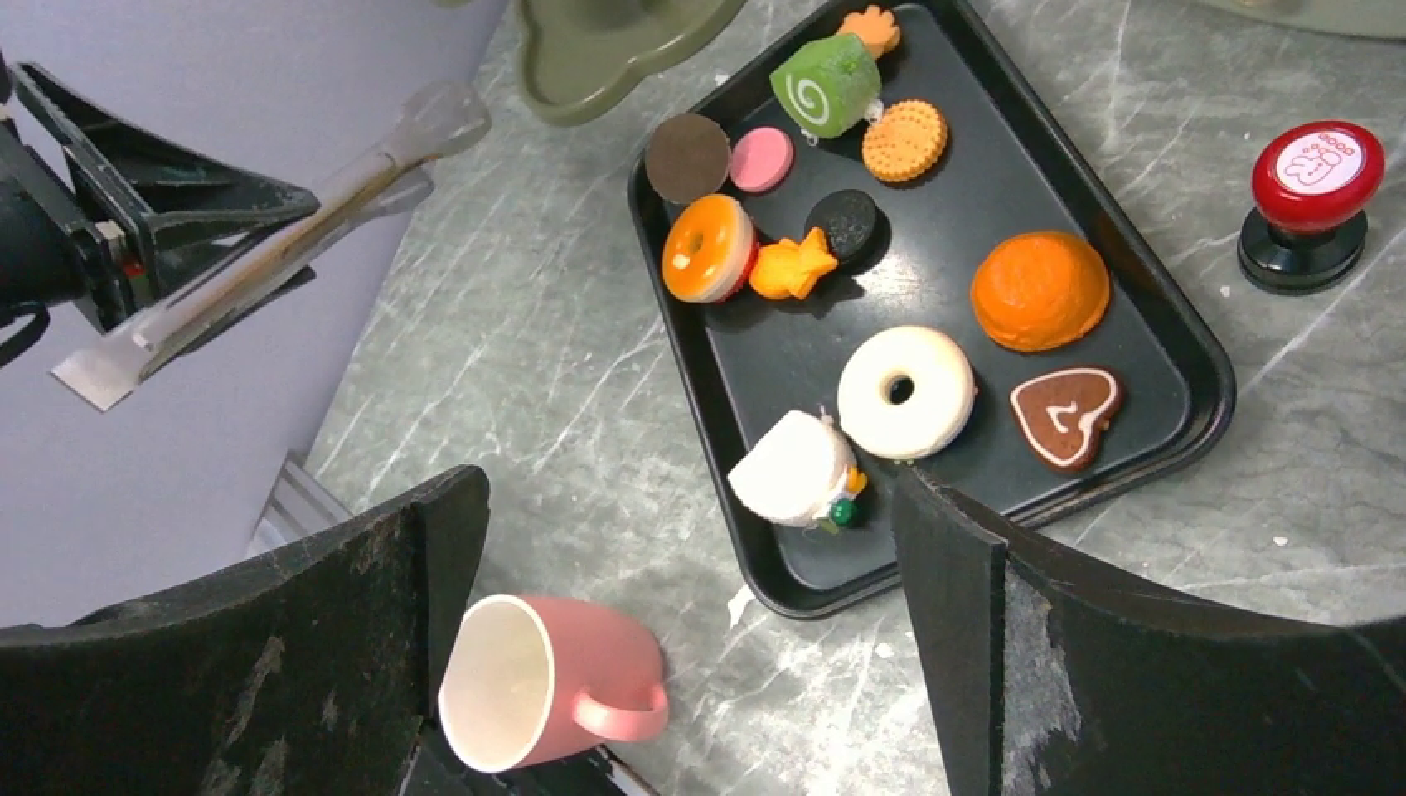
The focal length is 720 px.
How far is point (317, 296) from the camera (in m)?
0.69
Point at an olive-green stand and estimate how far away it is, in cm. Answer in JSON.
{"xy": [597, 42], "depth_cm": 60.0}
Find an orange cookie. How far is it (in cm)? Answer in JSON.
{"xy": [906, 140], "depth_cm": 40.7}
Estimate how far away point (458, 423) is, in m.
0.58
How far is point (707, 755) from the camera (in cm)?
39.2
